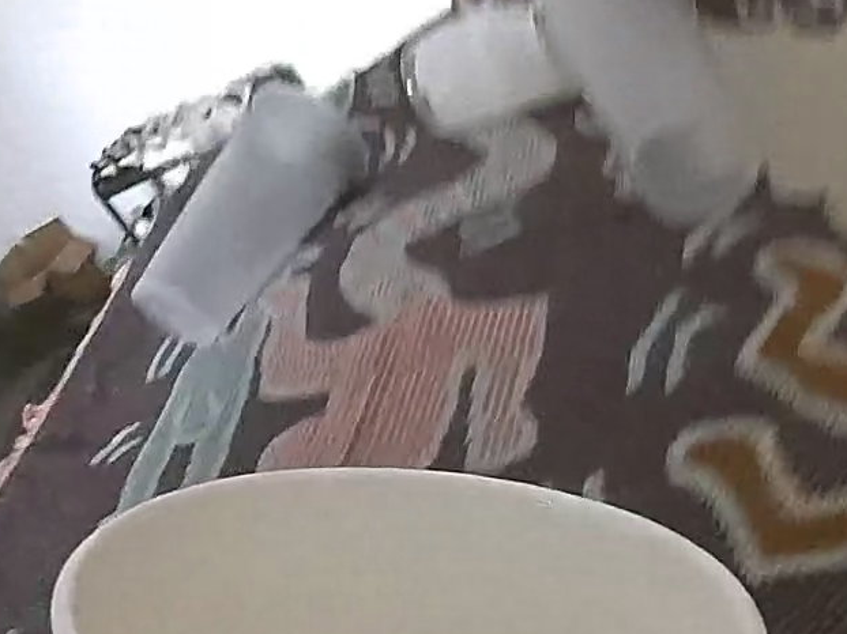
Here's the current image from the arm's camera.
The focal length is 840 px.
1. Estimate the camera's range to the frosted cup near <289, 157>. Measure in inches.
19.0 inches
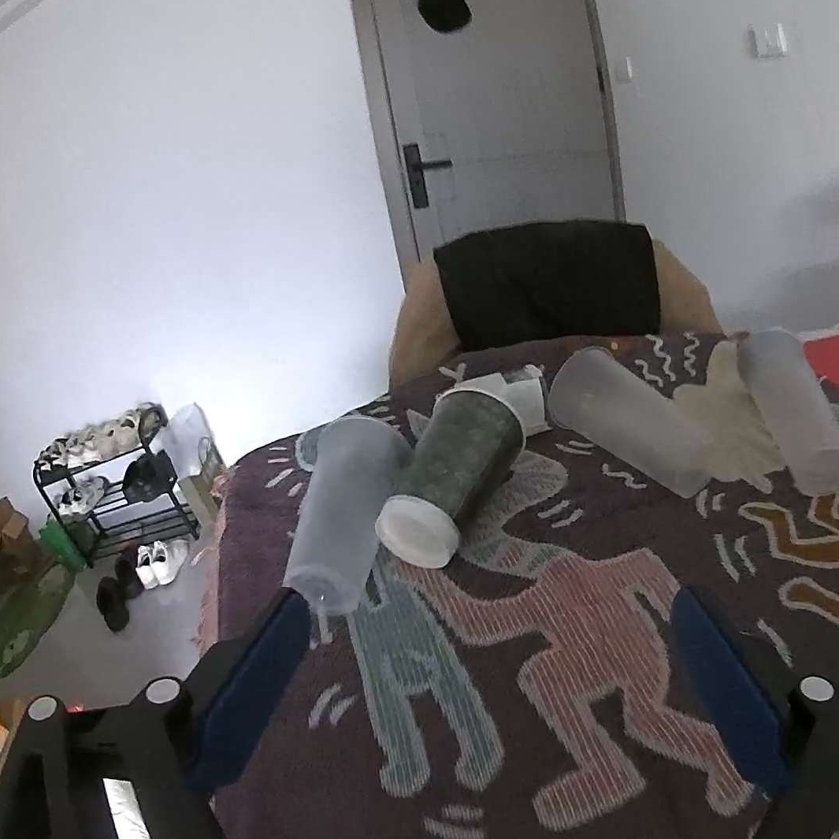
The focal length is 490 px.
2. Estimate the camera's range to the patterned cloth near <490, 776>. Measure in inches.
8.6 inches
